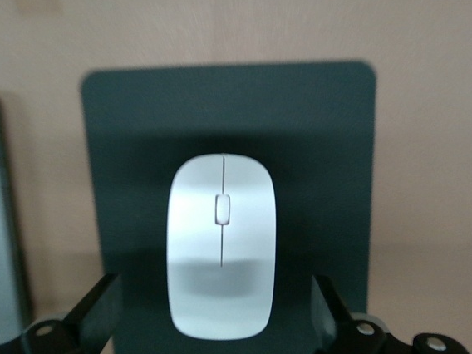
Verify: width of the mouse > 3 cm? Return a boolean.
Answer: True
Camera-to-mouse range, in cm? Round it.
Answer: About 17 cm from the camera.
